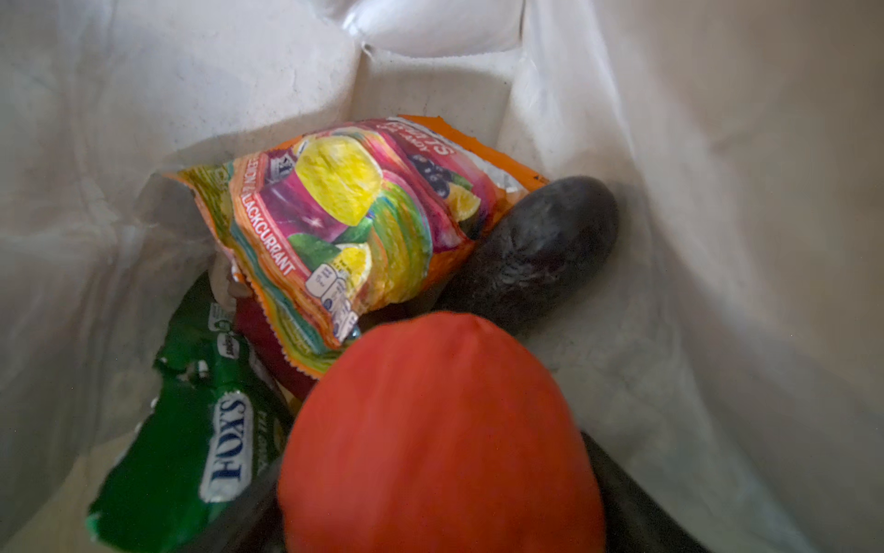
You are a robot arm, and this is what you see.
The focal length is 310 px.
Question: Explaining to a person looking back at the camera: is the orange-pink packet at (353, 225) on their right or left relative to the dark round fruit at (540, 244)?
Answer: Right.

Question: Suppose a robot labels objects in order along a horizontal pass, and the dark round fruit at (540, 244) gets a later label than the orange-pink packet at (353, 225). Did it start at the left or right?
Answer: Left.

